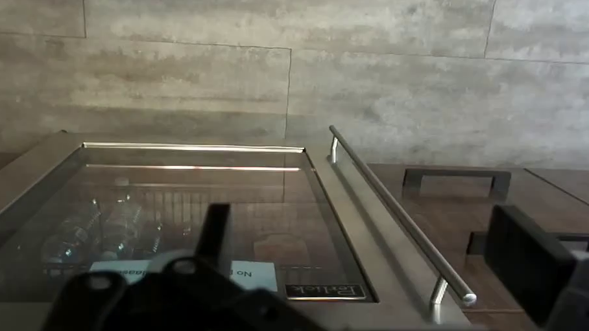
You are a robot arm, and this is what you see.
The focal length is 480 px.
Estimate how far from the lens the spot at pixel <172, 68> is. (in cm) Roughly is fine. 108 cm
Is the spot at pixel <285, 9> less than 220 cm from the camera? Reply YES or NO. YES
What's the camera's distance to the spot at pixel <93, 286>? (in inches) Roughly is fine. 4 in
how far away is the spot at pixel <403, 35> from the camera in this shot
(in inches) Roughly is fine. 44 in
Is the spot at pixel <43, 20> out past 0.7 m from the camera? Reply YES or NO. YES
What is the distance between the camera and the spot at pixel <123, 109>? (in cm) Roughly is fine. 110 cm
